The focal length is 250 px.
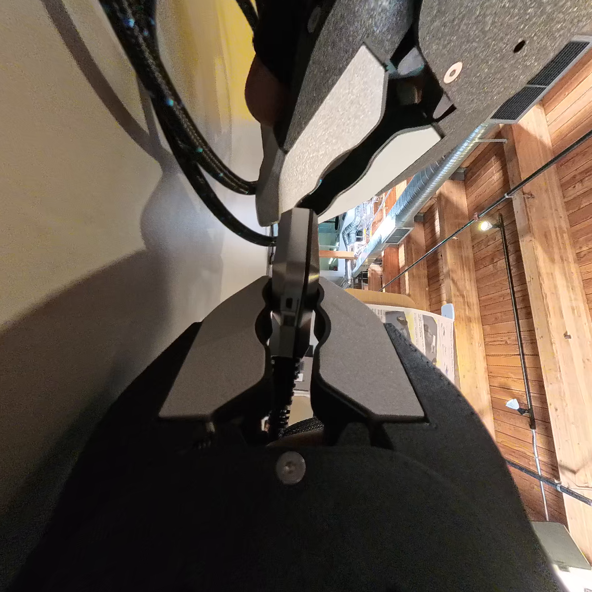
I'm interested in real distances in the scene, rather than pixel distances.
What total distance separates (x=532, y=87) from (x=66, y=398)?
3.259m

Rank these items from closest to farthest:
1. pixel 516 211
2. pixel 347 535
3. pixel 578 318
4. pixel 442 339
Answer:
pixel 347 535
pixel 442 339
pixel 578 318
pixel 516 211

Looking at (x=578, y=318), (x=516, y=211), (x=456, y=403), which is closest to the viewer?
(x=456, y=403)

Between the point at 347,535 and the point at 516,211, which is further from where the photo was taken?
the point at 516,211

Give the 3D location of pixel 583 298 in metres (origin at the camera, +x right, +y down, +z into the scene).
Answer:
(2.506, 0.020, 2.163)

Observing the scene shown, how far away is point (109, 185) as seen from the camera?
75 millimetres

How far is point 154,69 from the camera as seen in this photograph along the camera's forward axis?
0.224 ft

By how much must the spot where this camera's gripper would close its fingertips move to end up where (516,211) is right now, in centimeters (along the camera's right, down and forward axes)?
(221.0, -83.4, 234.6)

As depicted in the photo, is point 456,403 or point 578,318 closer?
point 456,403

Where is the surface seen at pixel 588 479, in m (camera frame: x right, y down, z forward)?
(2.197, 1.381, 1.868)

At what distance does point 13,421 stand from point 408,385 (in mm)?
93

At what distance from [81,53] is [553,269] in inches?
126.10

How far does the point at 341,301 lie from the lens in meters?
0.106

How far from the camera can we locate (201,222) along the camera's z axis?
0.481 feet

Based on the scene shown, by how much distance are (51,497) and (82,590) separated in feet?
0.128

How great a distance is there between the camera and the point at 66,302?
63mm

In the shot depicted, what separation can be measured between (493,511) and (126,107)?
0.142 metres

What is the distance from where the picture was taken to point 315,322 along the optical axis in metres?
0.106

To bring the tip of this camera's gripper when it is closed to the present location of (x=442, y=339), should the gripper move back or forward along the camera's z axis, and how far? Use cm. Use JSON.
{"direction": "forward", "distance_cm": 54.4}

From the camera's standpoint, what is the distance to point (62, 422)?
0.207 ft

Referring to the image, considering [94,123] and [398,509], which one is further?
[94,123]

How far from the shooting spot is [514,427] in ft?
9.192

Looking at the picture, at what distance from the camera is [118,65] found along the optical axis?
7.7 centimetres

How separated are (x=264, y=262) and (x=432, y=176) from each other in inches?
147.90

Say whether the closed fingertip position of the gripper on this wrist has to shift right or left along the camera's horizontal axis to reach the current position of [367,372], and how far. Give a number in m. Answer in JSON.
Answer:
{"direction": "right", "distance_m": 0.022}

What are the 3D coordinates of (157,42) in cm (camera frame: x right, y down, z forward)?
(-5.1, -9.4, 9.2)

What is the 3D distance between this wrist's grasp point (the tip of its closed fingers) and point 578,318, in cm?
313.3
